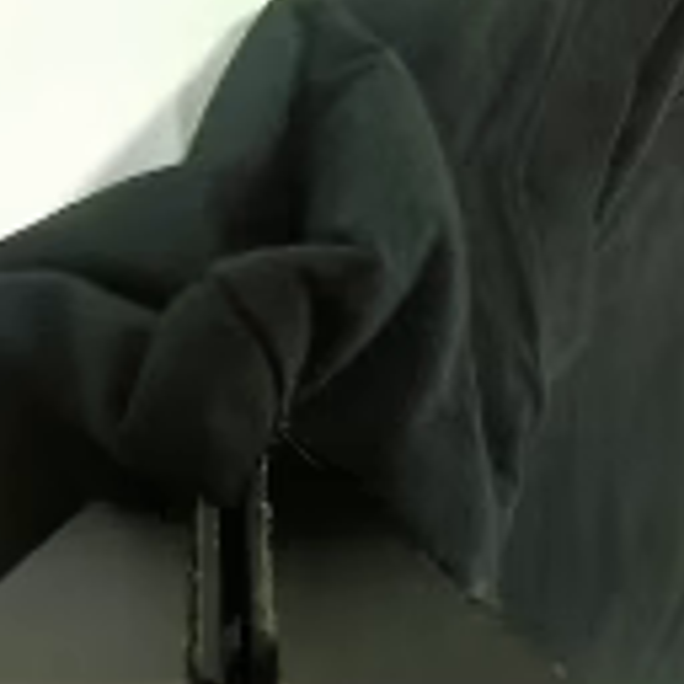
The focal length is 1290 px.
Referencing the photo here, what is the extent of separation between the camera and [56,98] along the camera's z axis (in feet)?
0.700

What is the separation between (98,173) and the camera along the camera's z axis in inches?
8.86

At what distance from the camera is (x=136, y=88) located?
0.738 ft

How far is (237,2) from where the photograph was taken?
0.236 metres

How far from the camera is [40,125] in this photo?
21.3cm

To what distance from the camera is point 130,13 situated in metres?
0.219

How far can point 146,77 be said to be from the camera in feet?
0.742

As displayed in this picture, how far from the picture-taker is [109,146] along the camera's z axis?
225 mm
